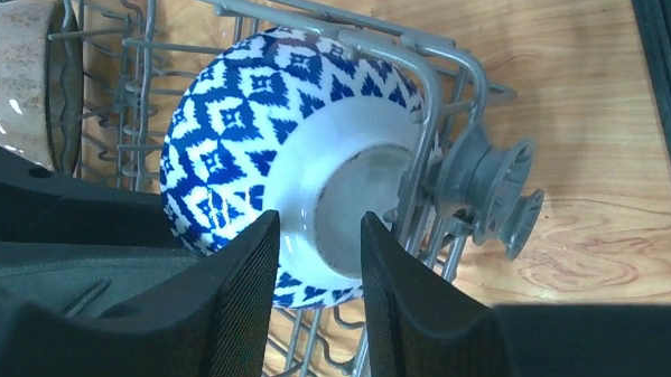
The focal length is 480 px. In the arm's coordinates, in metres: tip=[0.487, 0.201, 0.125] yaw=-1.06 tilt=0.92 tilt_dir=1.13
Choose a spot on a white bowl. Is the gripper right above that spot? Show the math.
White bowl: at (291, 138)
Where the gripper would land: (319, 220)
Error right in the picture: about -0.009 m
Error up in the picture: about 0.025 m
Picture right, in the arm's axes = (cos(yaw), sin(yaw)) = (cos(-1.06), sin(-1.06)) = (0.489, -0.872)
Picture up, in the arm's axes = (-sin(yaw), cos(yaw)) = (0.872, 0.489)
Move = error right * picture right + error up * picture up = -0.009 * (0.489, -0.872) + 0.025 * (0.872, 0.489) = (0.017, 0.020) m
Target = tip + move = (0.487, 0.201) + (0.017, 0.020) = (0.504, 0.221) m
Distance to move = sqrt(0.017^2 + 0.020^2) = 0.026 m
Lined up (within 0.02 m)? 0.026 >= 0.02, so no
